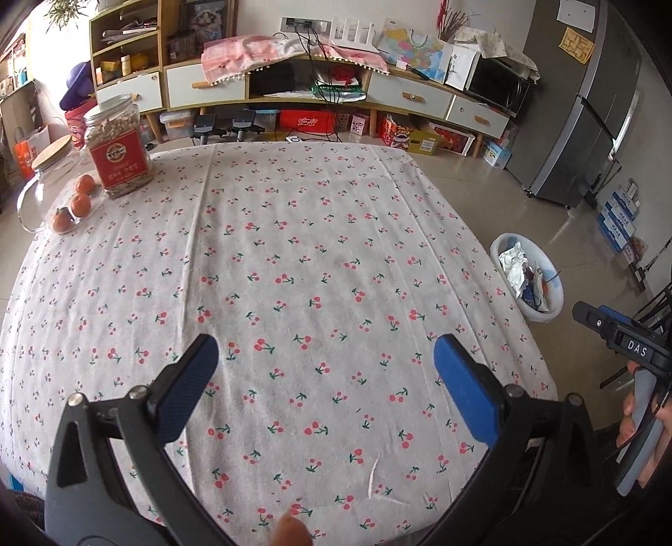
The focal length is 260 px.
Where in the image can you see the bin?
(557, 294)

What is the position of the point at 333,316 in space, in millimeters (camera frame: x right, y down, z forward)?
(8, 50, 245)

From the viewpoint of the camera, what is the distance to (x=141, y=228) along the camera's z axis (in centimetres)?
27.0

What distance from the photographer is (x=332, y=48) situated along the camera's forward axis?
82.9cm

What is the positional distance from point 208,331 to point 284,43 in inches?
45.70

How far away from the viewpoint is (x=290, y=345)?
0.726 ft

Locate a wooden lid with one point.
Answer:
[53,153]

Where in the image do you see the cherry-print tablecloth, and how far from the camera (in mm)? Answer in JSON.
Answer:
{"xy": [294, 252], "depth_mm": 287}

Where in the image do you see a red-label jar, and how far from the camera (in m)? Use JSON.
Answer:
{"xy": [118, 147], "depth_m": 0.249}

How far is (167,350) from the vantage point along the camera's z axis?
0.192 meters

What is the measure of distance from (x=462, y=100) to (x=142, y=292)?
1.515 m

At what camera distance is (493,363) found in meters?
0.225

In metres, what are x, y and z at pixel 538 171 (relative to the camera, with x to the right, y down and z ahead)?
(1.334, -0.579, 1.122)

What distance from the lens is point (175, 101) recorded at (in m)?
0.832

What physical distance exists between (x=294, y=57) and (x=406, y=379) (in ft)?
3.779

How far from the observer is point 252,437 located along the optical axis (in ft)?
0.543

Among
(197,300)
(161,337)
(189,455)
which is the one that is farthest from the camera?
(197,300)

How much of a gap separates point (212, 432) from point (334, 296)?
17.3 cm

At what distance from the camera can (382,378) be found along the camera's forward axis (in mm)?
211

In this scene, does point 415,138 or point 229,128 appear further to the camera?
point 415,138

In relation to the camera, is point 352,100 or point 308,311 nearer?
point 308,311
